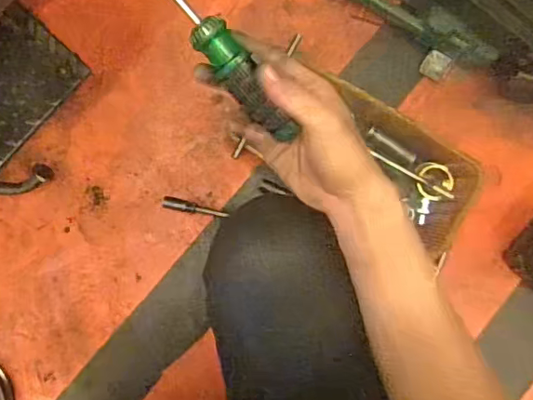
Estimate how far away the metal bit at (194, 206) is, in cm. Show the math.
Endpoints: (161, 201), (228, 214)
Physical span ~ 10.2 cm
Apparent span = sqrt((228 - 161)**2 + (214 - 201)**2) = 68 px
Focal length ~ 530 px
Depth = focal length * physical span / apparent span = 530 * 10.2 / 68 = 79.5 cm
